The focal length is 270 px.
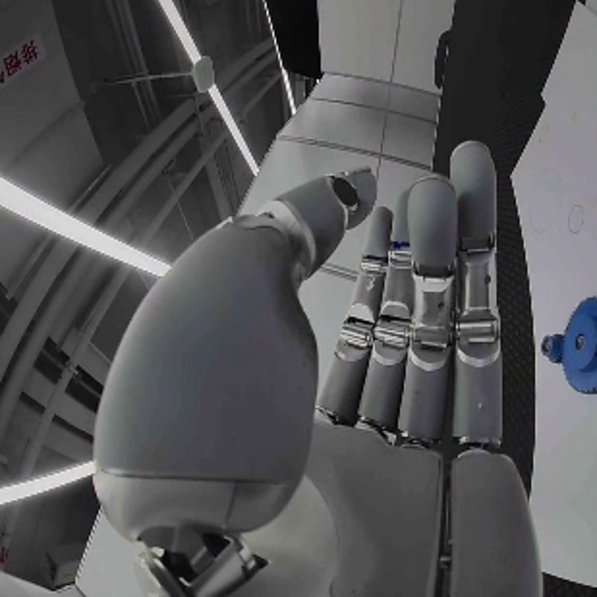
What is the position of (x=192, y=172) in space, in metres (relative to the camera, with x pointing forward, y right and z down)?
(2.156, -0.971, -0.896)

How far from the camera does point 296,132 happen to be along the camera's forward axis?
195.4cm

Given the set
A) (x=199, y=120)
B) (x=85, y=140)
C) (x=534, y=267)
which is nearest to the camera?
(x=534, y=267)

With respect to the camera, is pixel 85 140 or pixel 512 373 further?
pixel 85 140

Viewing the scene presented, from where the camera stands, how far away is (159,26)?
5.754 ft

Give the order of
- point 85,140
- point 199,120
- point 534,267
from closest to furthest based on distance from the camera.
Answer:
1. point 534,267
2. point 85,140
3. point 199,120

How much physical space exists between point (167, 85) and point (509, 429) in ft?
9.65

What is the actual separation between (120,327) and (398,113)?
9.437 feet

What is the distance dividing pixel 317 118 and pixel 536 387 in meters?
2.19

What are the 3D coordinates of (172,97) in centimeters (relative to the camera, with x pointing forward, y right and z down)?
(210.2, -125.3, -155.1)

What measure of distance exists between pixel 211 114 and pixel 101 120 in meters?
1.03

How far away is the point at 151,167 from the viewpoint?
181.2 cm

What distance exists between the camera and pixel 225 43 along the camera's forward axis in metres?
2.46

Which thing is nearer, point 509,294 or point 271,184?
point 509,294

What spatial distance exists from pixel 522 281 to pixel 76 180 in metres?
2.46

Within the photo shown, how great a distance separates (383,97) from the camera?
191.7 cm

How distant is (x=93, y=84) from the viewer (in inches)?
59.57

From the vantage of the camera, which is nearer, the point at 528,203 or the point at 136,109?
the point at 528,203

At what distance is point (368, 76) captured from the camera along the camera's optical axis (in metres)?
1.79

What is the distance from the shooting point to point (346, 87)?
80.70 inches

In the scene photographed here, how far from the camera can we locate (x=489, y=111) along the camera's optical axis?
372mm

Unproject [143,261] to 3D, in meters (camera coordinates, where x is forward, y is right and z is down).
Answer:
(1.616, -1.061, -0.185)

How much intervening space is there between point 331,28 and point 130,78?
5.322 ft
